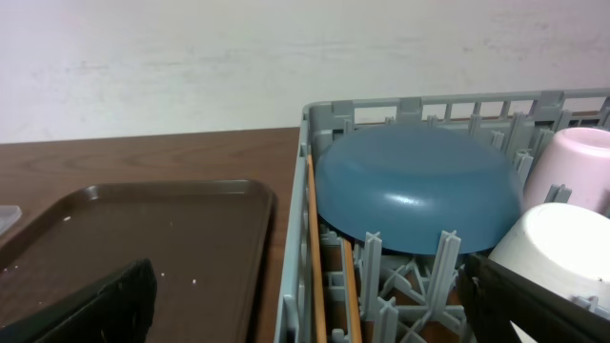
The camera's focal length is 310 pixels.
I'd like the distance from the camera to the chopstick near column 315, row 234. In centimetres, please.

Somewhere near 26.0 cm.

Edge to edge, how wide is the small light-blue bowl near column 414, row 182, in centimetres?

My estimate is 17.0 cm.

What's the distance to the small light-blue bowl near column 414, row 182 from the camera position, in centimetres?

The small light-blue bowl near column 414, row 182 sits about 24.1 cm away.

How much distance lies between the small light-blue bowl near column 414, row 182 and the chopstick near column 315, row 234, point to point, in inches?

Straight line: 3.6 in.

